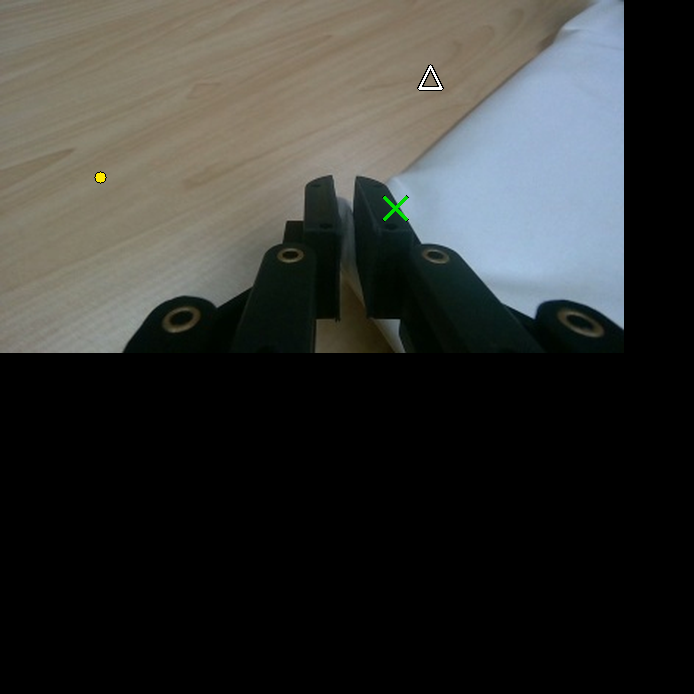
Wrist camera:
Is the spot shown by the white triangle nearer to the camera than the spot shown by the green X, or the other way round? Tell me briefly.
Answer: Looks like the spot shown by the green X.
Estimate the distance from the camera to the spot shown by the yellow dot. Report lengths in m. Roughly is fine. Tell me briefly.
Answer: Estimated at 0.15 m.
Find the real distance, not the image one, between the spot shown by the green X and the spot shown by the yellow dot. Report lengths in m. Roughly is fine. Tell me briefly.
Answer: They're about 0.14 m apart.
